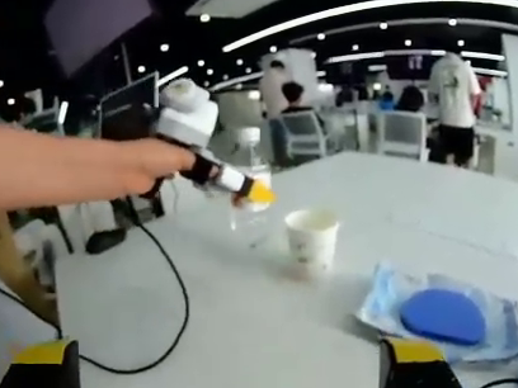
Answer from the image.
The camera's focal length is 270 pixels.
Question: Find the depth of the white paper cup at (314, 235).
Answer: 12.1 in.

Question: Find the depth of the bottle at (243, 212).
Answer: 14.8 in.

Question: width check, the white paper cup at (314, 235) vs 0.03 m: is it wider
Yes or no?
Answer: Yes.

